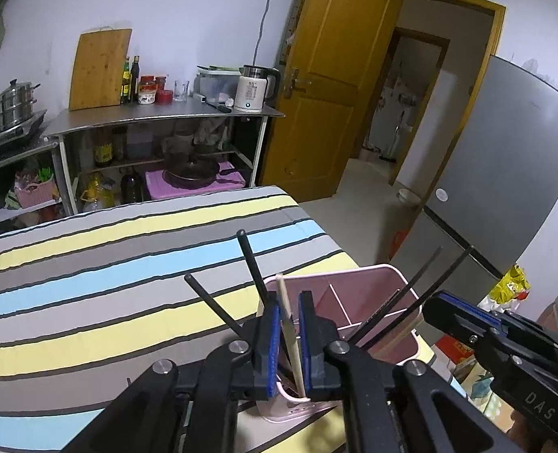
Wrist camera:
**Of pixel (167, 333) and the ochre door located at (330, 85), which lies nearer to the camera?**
pixel (167, 333)

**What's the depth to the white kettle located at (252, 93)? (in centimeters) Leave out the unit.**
106.9

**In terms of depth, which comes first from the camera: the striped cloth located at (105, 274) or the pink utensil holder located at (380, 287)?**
pink utensil holder

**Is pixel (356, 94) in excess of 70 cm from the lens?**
Yep.

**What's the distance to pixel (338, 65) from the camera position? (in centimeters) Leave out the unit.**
130.1

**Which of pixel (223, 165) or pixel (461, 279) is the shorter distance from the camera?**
pixel (461, 279)

